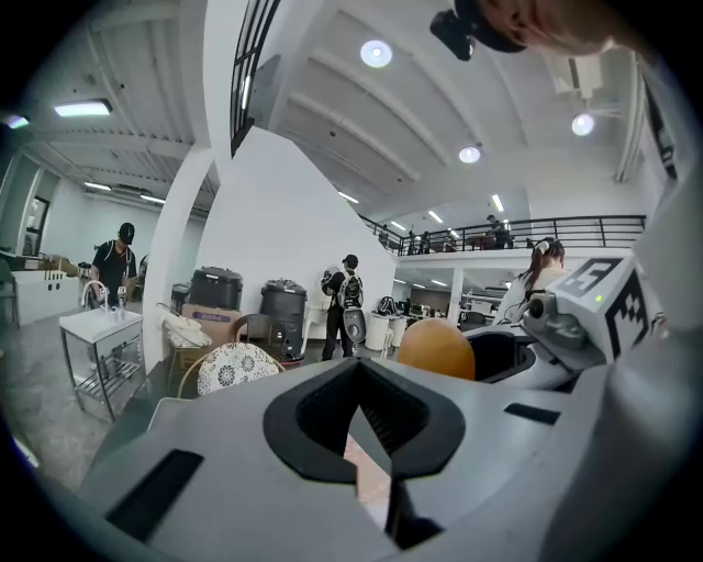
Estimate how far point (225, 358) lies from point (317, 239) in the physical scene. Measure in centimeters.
243.4 cm.
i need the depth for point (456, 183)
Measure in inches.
179.2 in.
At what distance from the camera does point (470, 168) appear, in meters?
4.056 m.
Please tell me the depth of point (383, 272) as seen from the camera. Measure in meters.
3.732 m.
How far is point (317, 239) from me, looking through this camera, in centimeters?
281.4 cm.
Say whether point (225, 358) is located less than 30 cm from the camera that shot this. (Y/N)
N.
